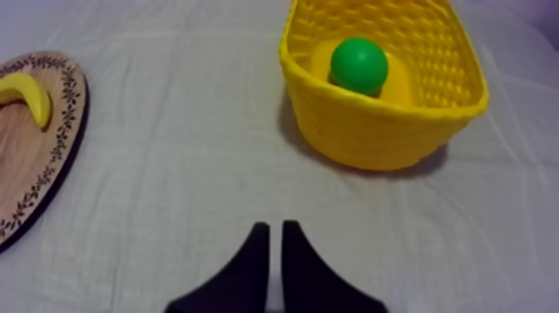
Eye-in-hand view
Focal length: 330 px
Looking at this photo, what's the depth of pixel (269, 173)?
Answer:
0.289 m.
Pixel (81, 199): more than 0.14 m from the lens or not?
Answer:
Yes.
What is the Euclidean distance between the green pear at (359, 65) and the yellow basket at (383, 133)?
Answer:
0.096 m.
does the yellow basket at (383, 133) exceed 0.15 m in distance from the camera
Answer:
Yes.
Quick one: pixel (116, 98) nearer the lens than pixel (349, 226)?
Answer:
No.
The green pear at (359, 65) is how far from the camera?
Answer:
0.297 m.
Estimate the camera's range to pixel (230, 202).
Answer:
0.270 m.
